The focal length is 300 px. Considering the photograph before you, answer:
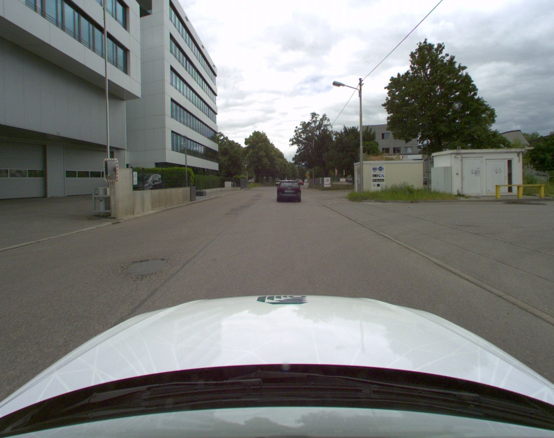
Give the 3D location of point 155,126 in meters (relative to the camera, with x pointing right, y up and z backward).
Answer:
(-12.81, 9.61, -30.70)

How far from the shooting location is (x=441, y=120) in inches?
1059

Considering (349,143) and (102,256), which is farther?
(349,143)

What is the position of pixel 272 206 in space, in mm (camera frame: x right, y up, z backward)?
(-299, 806, -18487)

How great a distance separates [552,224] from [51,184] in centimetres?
2637

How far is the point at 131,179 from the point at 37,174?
13.0 metres

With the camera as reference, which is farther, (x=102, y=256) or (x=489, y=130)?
(x=489, y=130)

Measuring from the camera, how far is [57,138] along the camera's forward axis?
807 inches

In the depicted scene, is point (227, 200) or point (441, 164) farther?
point (227, 200)

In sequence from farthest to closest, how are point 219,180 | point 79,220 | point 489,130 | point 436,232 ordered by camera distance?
point 219,180
point 489,130
point 79,220
point 436,232

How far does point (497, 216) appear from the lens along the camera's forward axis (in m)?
11.2

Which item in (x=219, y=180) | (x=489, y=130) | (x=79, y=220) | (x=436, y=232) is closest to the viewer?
(x=436, y=232)

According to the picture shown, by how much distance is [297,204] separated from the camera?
20.0 meters

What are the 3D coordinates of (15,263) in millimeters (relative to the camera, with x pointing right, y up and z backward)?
(-5003, -807, -5921)

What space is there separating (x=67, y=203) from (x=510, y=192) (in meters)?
26.8

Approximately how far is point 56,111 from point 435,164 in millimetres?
25802

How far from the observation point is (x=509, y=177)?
65.4ft

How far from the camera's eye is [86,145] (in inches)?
887

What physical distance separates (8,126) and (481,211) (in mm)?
22687

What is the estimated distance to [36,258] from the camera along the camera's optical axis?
6.31 m

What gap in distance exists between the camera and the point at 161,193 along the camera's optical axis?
17028mm

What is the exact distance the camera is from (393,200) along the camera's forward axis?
18.2 meters

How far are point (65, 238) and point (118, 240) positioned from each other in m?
1.77
